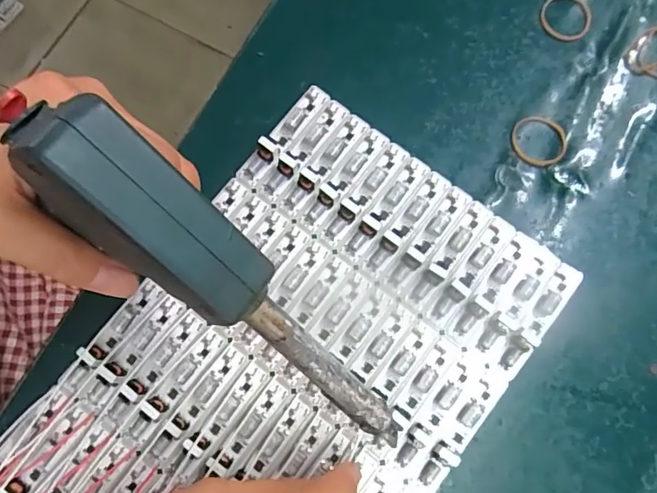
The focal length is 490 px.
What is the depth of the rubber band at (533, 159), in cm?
29.2
